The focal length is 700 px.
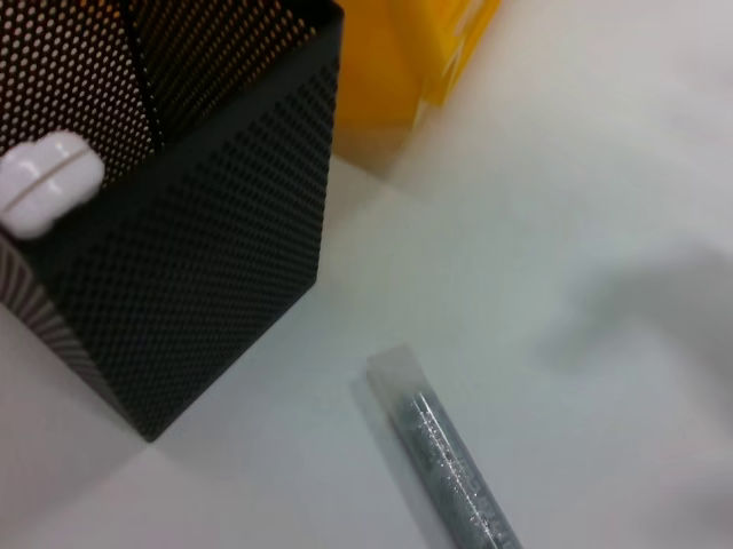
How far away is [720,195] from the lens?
0.863ft

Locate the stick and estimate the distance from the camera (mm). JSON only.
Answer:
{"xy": [451, 474], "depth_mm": 197}

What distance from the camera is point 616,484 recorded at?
208mm

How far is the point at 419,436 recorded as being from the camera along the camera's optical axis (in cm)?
20.7

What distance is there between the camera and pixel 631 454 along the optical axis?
0.212 m

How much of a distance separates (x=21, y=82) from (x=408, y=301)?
126mm

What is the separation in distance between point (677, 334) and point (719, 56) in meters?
0.137

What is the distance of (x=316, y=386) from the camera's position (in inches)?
8.32

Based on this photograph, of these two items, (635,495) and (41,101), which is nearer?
(41,101)

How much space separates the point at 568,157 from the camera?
0.263 meters

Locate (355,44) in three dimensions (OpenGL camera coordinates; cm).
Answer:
(-0.1, 7.0, -21.1)

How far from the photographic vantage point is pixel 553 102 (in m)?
0.275

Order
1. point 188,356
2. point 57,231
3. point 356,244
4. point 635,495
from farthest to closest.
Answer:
1. point 356,244
2. point 635,495
3. point 188,356
4. point 57,231

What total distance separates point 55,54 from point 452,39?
0.106m

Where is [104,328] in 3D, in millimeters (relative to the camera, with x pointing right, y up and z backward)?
(-48, -10, -133)

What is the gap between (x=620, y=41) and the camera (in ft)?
0.967

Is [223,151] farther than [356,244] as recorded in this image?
No

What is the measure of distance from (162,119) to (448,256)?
0.102 m
